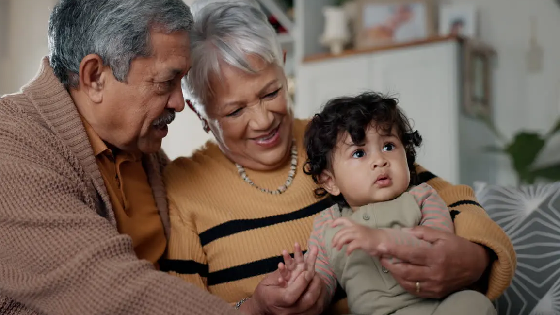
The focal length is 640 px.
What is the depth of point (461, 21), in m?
4.160
